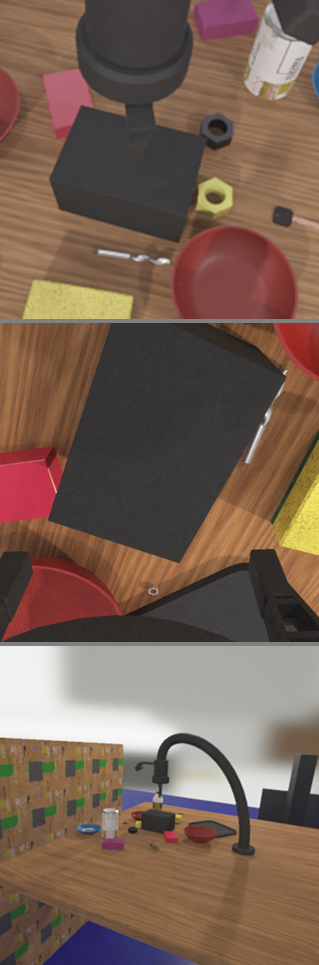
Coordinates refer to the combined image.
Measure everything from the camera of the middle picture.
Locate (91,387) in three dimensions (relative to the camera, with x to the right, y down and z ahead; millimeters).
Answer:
(-36, -50, 204)

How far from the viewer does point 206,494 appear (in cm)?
23.4

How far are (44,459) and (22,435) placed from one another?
34 mm

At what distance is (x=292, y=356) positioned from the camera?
9.37 inches

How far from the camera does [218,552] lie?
36.4cm

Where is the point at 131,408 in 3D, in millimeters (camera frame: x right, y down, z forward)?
(-15, -40, 208)

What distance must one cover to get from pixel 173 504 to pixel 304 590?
8.91 inches

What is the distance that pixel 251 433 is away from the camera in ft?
0.699

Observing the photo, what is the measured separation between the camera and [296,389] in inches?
11.10

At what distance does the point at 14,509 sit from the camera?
1.036 feet

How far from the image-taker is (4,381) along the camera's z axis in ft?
0.944

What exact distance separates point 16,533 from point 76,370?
0.167 meters

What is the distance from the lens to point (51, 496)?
0.308 metres
